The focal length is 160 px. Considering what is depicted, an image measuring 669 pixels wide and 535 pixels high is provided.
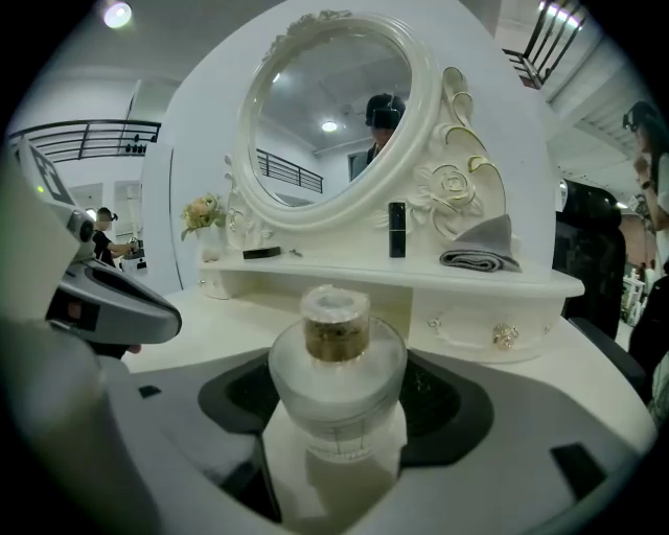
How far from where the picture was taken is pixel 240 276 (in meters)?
0.353

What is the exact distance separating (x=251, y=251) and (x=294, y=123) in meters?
2.360

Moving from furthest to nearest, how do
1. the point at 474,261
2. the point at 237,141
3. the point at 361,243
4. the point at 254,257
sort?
the point at 237,141 > the point at 254,257 > the point at 361,243 > the point at 474,261

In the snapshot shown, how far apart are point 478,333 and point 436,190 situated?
18.5cm

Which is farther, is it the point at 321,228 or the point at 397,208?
the point at 321,228

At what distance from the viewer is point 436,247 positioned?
20.9cm

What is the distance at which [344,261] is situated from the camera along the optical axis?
0.203 meters

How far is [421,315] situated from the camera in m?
0.140

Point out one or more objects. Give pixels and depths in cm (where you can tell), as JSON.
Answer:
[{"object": "folded grey cloth", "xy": [476, 257], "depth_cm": 11.6}, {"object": "dark tube", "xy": [395, 230], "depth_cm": 19.7}, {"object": "oval mirror", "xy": [336, 114]}, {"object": "clear cap", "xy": [336, 312]}]

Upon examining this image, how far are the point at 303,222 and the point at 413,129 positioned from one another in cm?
24.4

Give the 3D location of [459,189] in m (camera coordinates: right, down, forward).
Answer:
(0.161, -0.104, 0.164)

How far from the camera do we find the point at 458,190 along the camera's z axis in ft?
0.542

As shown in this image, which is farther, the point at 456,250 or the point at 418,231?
the point at 418,231

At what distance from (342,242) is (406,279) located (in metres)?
0.169

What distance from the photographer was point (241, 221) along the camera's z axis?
1.274 ft

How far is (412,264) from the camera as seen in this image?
160mm

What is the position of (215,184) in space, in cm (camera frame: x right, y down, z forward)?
(-43.2, -30.2, 44.2)

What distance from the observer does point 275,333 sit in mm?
208
